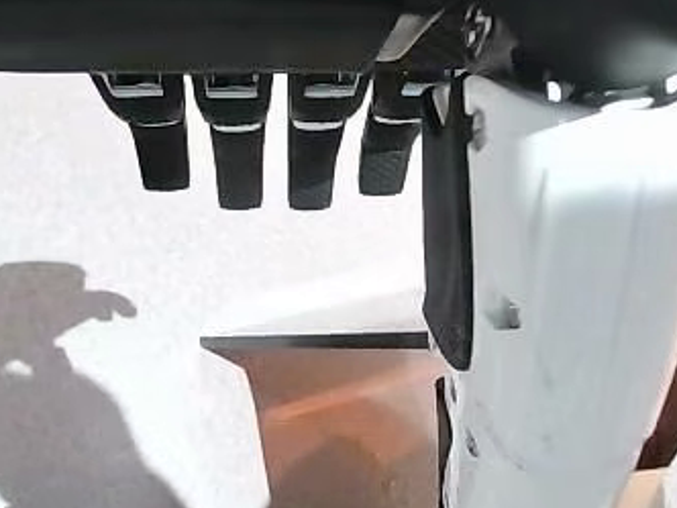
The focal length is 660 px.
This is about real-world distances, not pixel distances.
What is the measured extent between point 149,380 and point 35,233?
157 millimetres

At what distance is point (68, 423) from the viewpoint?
0.517 meters

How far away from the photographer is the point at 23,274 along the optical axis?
515mm

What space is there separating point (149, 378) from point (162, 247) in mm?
116

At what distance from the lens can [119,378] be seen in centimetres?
54.6

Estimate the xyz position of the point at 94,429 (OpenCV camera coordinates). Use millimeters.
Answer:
(-201, 145, 528)

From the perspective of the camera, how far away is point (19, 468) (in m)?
0.492

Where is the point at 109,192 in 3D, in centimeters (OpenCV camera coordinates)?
(-20.2, -5.4, 56.3)

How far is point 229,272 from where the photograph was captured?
2.028ft

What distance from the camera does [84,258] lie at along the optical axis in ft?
1.784

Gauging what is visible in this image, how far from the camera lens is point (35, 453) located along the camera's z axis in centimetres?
50.0

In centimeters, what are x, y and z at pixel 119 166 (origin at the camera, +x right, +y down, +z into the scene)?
(-19.5, -7.8, 57.0)

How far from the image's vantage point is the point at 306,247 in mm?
674

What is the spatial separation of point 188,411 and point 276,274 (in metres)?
0.157

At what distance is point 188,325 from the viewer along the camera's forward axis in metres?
0.587

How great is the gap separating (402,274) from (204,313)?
242 mm
